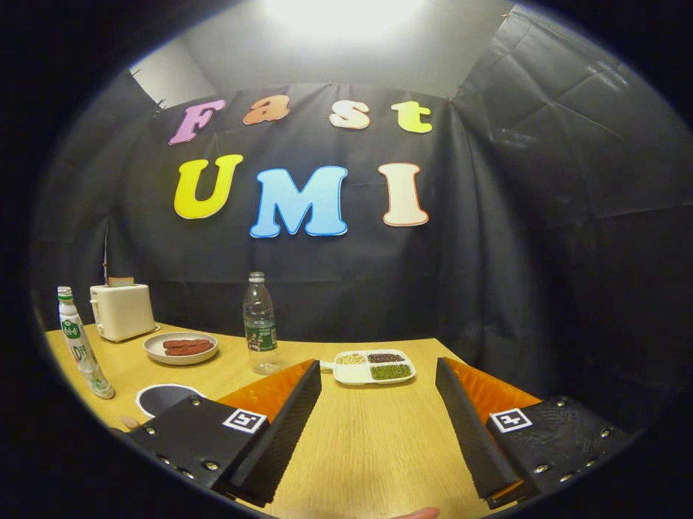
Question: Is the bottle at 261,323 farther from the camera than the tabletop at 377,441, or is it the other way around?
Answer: It would be the bottle.

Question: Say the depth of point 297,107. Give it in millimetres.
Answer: Its depth is about 887 millimetres.

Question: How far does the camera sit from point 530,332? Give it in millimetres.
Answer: It's about 550 millimetres away.

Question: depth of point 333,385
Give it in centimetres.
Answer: 37.9 centimetres, roughly.

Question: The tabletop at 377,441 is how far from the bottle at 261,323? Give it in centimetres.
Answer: They're about 31.9 centimetres apart.

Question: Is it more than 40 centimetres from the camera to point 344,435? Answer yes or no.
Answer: no

